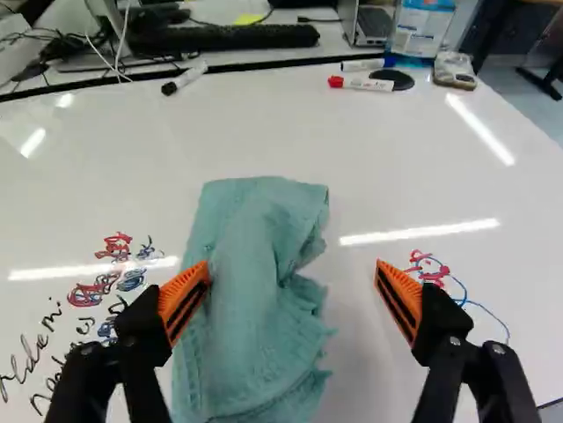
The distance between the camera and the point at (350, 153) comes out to thirty-one centimetres.
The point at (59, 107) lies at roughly thirty-nine centimetres from the camera.
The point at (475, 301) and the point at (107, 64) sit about seventy-four centimetres from each other.
